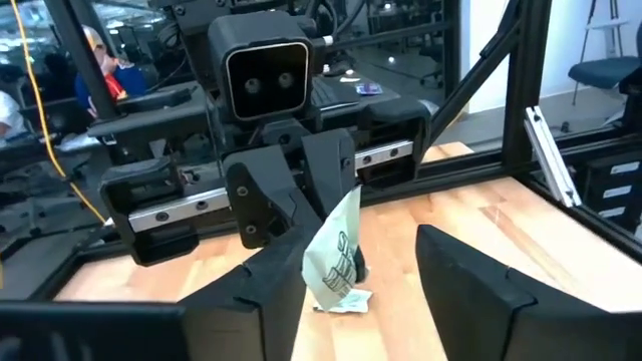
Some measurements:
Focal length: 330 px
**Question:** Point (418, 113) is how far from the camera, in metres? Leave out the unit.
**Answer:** 0.195

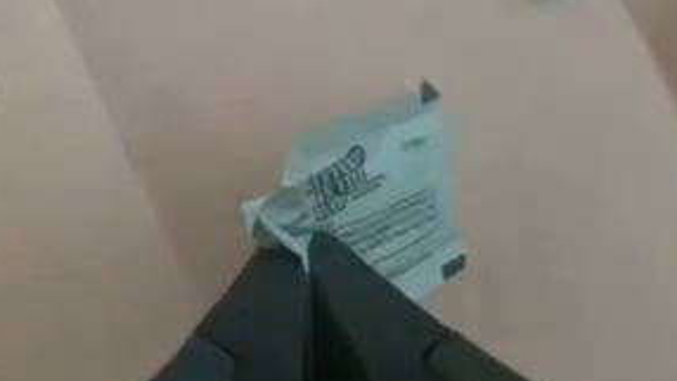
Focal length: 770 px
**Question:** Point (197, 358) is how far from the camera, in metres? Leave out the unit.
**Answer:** 0.071

